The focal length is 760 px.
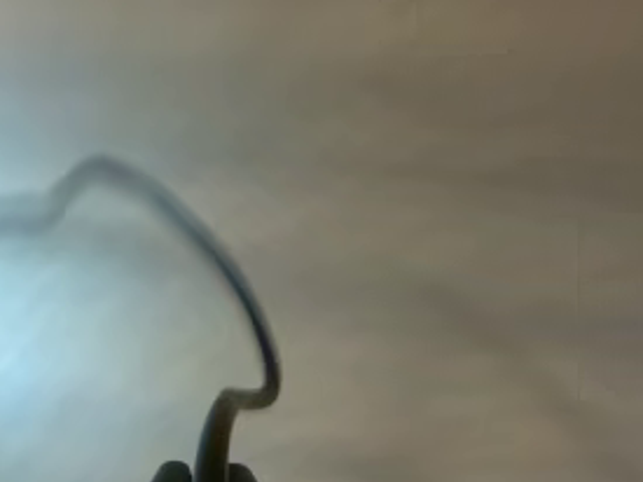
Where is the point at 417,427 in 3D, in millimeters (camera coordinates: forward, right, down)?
(246, 29, 58)

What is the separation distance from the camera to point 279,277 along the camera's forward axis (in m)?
0.267

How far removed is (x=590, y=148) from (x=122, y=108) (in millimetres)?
172

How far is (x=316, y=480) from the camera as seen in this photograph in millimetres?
247

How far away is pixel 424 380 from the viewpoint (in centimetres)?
25.0

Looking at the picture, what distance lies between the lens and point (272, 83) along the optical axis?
0.944ft

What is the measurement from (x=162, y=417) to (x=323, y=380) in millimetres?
58

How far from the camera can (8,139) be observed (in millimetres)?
304

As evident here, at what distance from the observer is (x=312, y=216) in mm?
271

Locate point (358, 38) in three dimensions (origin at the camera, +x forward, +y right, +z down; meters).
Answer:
(0.286, 0.013, -0.075)

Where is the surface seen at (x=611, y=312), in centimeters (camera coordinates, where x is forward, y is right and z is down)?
(24.6, 8.6, 2.1)

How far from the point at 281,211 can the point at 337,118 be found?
4.0 cm

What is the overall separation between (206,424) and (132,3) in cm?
17.6

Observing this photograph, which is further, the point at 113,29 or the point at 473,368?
the point at 113,29

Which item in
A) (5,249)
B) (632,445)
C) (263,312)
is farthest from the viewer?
(5,249)

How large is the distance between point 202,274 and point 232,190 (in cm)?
3.3

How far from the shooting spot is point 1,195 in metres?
0.297

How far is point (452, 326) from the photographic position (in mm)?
253

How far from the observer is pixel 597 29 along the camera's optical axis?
270 millimetres

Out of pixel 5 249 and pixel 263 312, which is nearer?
pixel 263 312

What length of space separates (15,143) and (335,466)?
0.182 metres

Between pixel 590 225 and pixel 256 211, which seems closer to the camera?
pixel 590 225

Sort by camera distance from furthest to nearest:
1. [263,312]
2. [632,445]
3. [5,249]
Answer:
[5,249] > [263,312] > [632,445]
